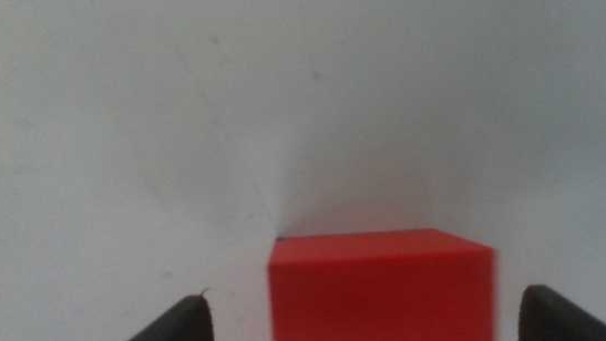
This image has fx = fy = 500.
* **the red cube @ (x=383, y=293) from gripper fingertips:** 8 mm.
